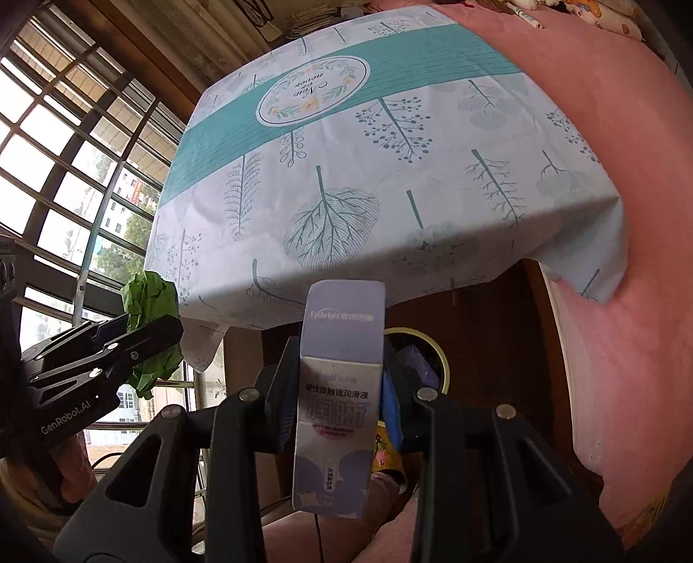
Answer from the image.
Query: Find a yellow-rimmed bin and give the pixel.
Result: x=422, y=360
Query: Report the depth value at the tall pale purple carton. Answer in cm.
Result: 9.4 cm.
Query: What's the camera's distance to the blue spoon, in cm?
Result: Blue spoon not visible.
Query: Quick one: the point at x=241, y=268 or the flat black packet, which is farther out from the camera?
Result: Not in view.
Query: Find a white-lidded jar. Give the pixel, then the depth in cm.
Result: Can't see any white-lidded jar.
